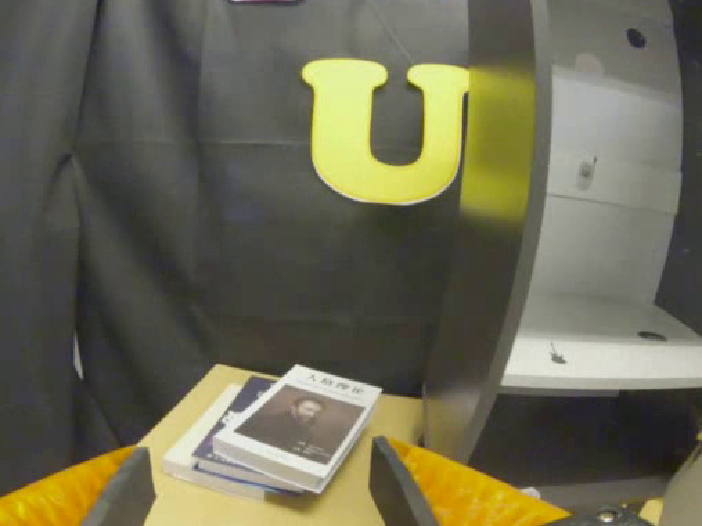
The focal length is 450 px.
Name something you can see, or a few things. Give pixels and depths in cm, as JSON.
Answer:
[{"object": "cabinet", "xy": [626, 157], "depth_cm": 60.6}]

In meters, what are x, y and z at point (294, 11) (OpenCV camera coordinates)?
(-0.094, -0.595, 0.784)

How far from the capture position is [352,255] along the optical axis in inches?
34.43

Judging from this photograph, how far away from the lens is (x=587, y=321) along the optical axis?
0.559 m

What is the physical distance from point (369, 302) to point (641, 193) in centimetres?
57.6

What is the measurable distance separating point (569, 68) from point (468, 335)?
49.2cm

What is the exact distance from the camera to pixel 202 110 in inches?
32.19

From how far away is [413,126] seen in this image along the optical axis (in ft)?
2.701

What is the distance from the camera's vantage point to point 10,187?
0.666 metres

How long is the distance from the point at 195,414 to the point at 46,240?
0.525 m

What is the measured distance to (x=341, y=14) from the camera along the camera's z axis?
0.786 meters

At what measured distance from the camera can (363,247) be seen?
0.870m

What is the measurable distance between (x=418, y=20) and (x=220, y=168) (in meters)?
0.549

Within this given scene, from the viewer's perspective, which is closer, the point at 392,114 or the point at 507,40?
the point at 507,40

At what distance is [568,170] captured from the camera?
0.624 meters

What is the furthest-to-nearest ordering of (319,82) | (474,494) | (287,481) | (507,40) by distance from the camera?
(319,82) > (287,481) > (507,40) > (474,494)

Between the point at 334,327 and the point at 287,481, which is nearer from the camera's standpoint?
the point at 287,481

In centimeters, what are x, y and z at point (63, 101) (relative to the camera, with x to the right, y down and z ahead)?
(-61.1, -40.2, 75.1)
